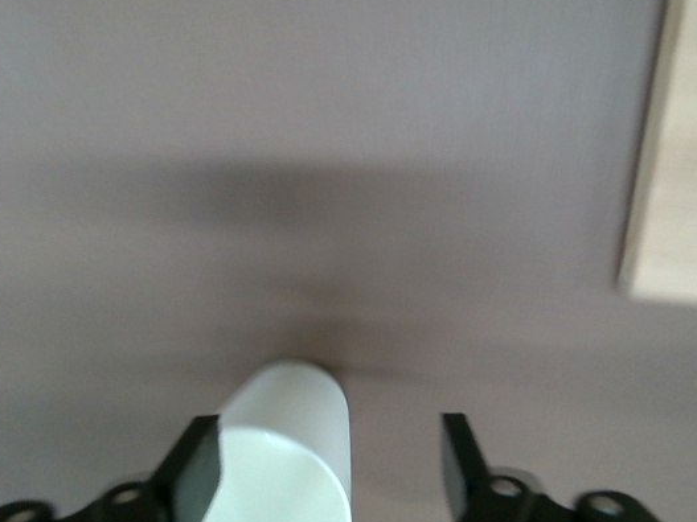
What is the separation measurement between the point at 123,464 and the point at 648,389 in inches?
11.27

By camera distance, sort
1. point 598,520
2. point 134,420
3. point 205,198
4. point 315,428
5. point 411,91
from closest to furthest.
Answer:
point 598,520 < point 315,428 < point 411,91 < point 205,198 < point 134,420

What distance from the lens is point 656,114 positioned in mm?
214

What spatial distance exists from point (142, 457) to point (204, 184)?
0.527 ft

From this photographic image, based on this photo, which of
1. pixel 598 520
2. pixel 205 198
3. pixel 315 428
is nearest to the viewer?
pixel 598 520

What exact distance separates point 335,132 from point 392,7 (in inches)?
2.40

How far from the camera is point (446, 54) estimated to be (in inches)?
8.90

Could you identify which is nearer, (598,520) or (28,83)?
(598,520)

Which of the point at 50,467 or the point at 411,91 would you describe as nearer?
the point at 411,91

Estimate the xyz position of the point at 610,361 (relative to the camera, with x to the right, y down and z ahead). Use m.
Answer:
(0.131, 0.050, 0.252)

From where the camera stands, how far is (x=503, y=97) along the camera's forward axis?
22.8 cm

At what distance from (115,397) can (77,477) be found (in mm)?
60

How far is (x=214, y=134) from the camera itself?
24.6 cm

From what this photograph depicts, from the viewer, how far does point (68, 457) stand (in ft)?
0.979

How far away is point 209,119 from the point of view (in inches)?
9.62

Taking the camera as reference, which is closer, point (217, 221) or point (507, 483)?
point (507, 483)

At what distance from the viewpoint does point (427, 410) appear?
0.268 m

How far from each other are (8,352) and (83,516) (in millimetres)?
214

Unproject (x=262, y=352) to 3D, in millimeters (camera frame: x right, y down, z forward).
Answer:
(-45, 48, 270)

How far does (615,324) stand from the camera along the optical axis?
0.247 m

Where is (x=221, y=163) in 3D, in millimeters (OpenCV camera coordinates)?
(-61, -48, 249)

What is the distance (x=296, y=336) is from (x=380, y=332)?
0.043 metres

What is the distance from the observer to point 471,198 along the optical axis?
240mm
